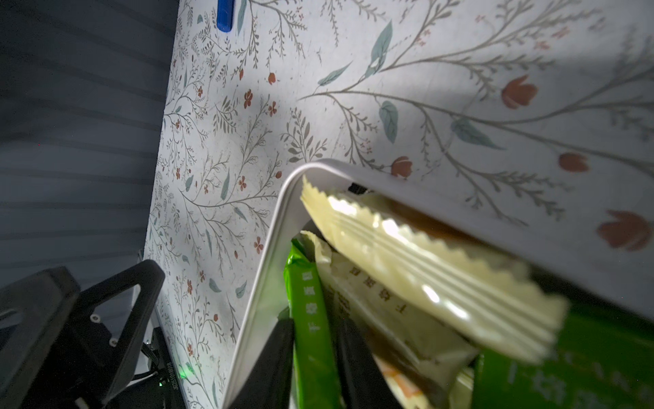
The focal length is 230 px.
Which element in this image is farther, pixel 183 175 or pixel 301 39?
pixel 183 175

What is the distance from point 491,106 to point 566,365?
8.9 cm

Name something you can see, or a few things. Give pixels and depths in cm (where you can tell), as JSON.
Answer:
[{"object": "green packet", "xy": [309, 319], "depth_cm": 8.7}, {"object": "pale yellow packet", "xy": [424, 276]}]

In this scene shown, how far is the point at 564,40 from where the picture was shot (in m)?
0.086

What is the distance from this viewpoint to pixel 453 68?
0.361 feet

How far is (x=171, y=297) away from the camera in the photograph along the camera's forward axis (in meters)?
0.370

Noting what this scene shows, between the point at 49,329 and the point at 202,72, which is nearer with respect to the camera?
the point at 49,329

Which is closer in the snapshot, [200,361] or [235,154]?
[235,154]

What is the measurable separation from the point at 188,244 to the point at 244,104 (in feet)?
0.686

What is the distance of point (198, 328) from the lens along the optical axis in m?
0.299

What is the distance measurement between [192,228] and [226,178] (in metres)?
0.114

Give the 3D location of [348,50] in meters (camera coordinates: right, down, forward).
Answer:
(0.021, -0.092, 0.152)

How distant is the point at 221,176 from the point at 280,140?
0.110 meters

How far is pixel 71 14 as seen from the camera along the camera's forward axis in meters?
0.340

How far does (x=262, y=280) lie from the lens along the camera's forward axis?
0.118 meters

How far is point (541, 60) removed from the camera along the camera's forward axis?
90 mm

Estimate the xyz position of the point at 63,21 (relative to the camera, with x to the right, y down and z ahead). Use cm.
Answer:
(-37.5, -24.7, 33.7)

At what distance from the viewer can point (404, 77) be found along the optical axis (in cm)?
12.6
